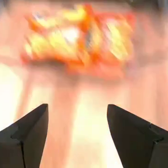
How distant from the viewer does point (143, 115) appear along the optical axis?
0.264 metres

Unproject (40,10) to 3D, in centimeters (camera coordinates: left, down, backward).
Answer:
(10.3, -17.4, -34.6)

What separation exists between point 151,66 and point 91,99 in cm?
13.0

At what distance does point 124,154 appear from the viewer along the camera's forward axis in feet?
0.276

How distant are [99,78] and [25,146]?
0.238 meters

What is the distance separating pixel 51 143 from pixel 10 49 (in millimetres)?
212

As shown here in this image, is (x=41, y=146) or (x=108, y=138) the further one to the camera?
(x=108, y=138)

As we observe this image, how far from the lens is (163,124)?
0.260 m

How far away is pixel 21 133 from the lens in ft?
0.196

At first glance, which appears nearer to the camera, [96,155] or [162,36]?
[96,155]

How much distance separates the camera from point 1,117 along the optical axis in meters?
0.258

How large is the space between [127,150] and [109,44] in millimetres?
203

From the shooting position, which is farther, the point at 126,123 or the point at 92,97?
the point at 92,97

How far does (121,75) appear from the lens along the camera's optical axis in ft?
0.948

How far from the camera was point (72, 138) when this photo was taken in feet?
0.815

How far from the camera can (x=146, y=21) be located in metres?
0.334

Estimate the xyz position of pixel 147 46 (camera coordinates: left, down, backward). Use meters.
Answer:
(-0.122, -0.073, -0.312)
